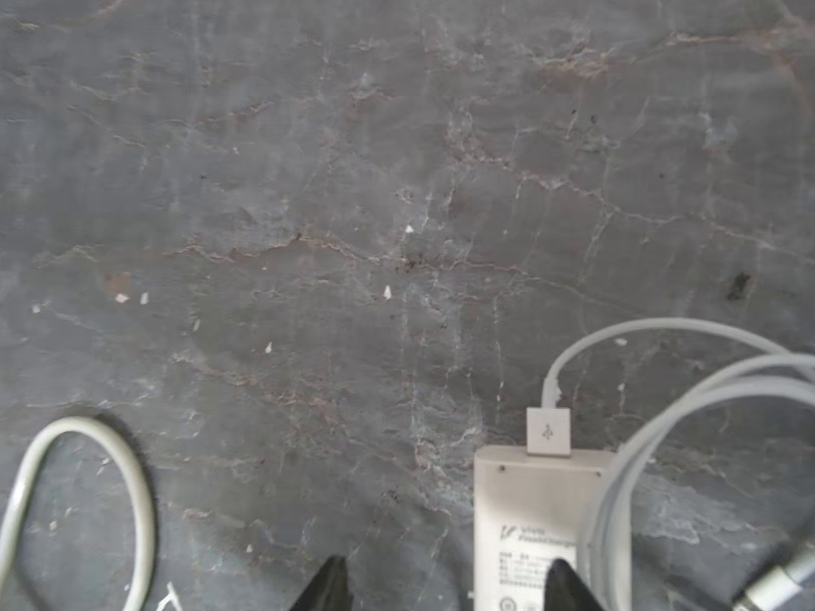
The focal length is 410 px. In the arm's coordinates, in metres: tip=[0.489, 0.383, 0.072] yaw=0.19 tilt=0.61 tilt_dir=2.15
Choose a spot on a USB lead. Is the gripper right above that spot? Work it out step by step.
USB lead: at (665, 322)
Spot straight below the gripper: (469, 528)
Gap right in the image ≈ 0.062 m
Gap up in the image ≈ 0.059 m
Image right, in the arm's axes = (cos(yaw), sin(yaw)) = (cos(0.19), sin(0.19)) = (0.982, 0.189)
Image up, in the arm's axes = (-sin(yaw), cos(yaw)) = (-0.189, 0.982)
Move = gap right × image right + gap up × image up = 0.062 × (0.982, 0.189) + 0.059 × (-0.189, 0.982) = (0.050, 0.070) m
Target = tip + move = (0.489, 0.383) + (0.050, 0.070) = (0.539, 0.453) m
Distance to move = √(0.050² + 0.070²) = 0.086 m
Lined up (within 0.02 m)? 0.086 ≥ 0.02, so no
